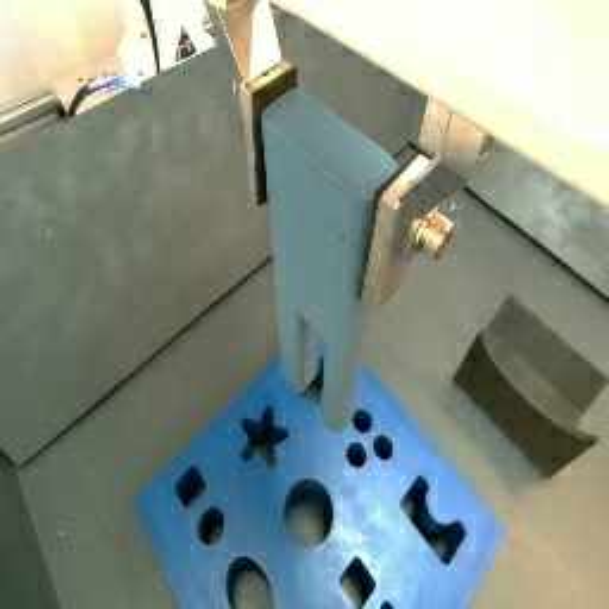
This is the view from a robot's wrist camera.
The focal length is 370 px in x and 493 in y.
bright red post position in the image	not in frame
